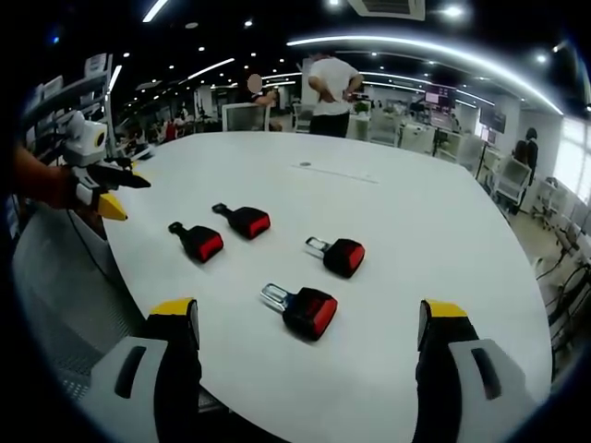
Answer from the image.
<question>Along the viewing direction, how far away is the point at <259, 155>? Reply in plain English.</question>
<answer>About 823 millimetres from the camera.</answer>
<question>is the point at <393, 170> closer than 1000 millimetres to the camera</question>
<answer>yes</answer>
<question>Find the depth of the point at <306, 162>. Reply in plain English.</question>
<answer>Its depth is about 703 millimetres.</answer>
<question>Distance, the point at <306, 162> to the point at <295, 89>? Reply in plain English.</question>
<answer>Around 5877 millimetres, point to point.</answer>
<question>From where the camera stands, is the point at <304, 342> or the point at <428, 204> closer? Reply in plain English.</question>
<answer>It's the point at <304, 342>.</answer>
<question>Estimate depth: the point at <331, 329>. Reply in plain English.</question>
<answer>I'd estimate 195 millimetres.</answer>
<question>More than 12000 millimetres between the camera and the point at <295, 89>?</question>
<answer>no</answer>
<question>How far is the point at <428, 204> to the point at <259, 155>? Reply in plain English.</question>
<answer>~692 millimetres</answer>
